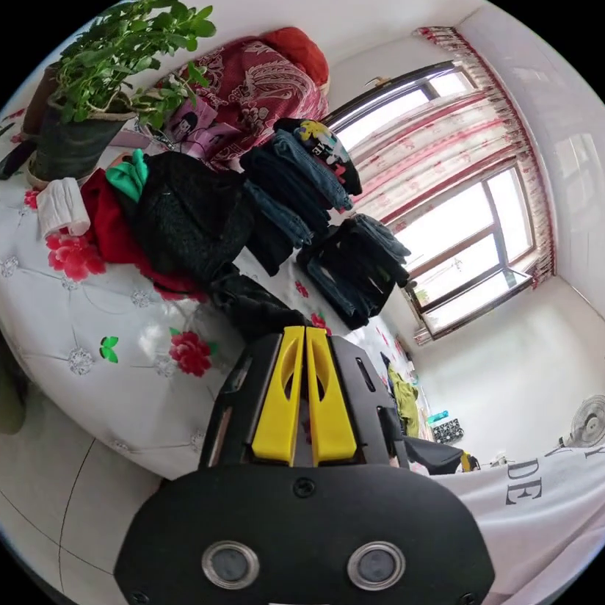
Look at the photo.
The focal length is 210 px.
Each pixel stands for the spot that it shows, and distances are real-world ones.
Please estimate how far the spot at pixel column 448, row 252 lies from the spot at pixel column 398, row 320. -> Approximately 1.10 m
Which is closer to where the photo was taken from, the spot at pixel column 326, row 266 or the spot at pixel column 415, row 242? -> The spot at pixel column 326, row 266
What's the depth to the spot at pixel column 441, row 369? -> Approximately 2.15 m
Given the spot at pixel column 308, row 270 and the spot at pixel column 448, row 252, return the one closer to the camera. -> The spot at pixel column 308, row 270
